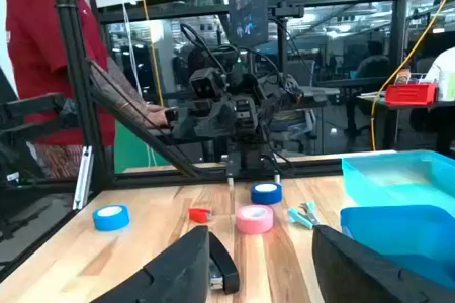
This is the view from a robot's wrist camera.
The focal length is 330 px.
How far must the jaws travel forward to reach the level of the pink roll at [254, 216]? 15.4 inches
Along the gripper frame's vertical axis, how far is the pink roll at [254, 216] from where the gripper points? down by 7.3 inches
